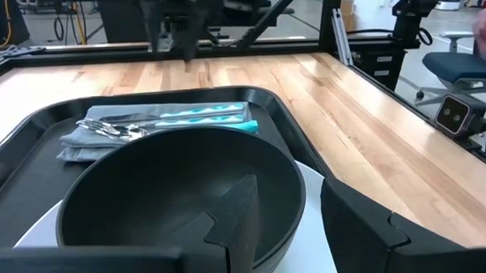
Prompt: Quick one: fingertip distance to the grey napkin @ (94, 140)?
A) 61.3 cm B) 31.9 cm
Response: B

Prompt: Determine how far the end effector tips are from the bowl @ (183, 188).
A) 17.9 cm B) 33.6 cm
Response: A

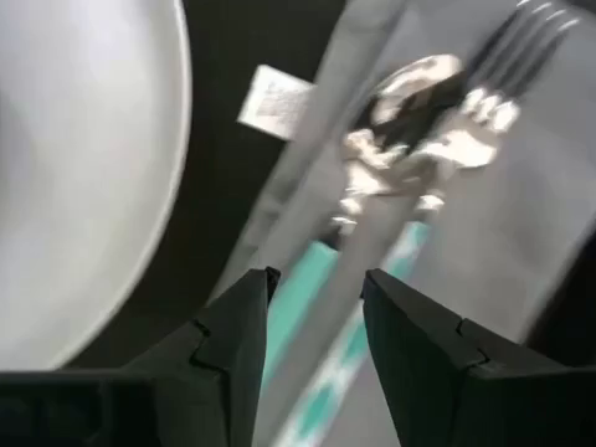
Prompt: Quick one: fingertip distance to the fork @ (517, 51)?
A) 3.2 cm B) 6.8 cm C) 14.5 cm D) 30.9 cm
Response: C

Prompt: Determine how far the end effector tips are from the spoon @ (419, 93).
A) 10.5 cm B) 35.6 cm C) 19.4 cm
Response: A

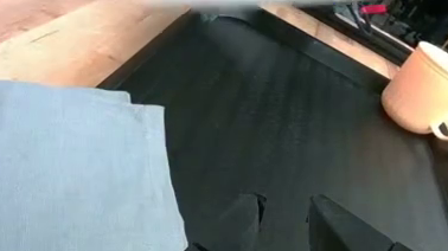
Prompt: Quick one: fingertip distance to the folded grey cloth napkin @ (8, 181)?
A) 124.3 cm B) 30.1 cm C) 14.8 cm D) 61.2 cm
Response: C

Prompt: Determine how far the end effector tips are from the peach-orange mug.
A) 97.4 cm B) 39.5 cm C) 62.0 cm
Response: B

